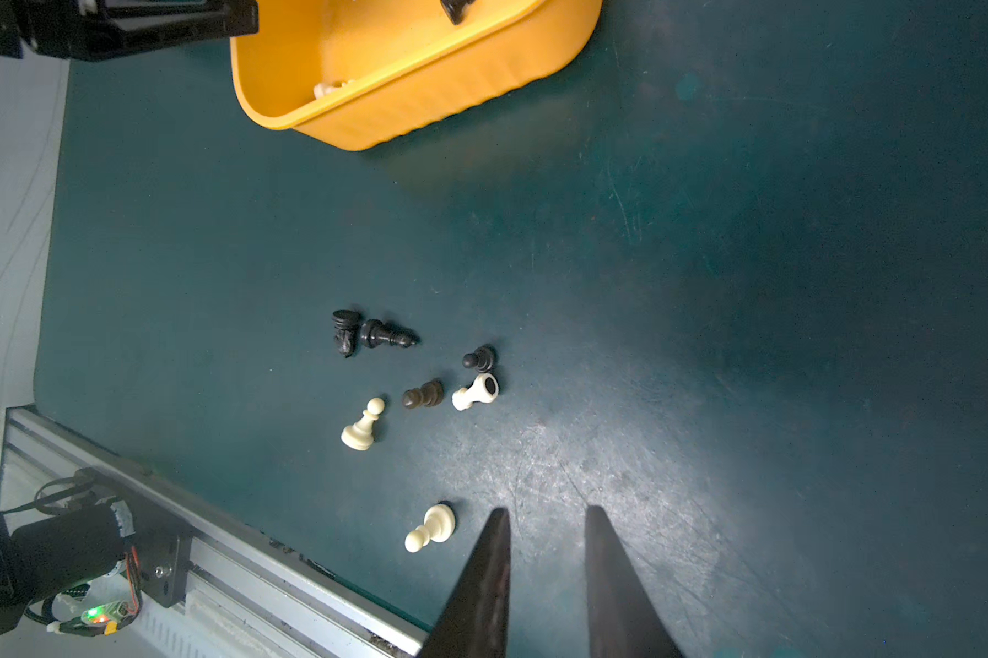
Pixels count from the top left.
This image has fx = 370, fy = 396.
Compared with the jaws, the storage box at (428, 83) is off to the left.
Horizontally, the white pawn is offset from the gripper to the left.
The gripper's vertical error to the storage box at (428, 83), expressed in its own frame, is 10.7 centimetres up.
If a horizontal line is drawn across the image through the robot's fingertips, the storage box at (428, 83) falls above it.
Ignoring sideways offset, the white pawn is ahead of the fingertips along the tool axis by 9.5 centimetres.
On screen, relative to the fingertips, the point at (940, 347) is higher.
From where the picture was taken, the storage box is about 21.0 centimetres away.
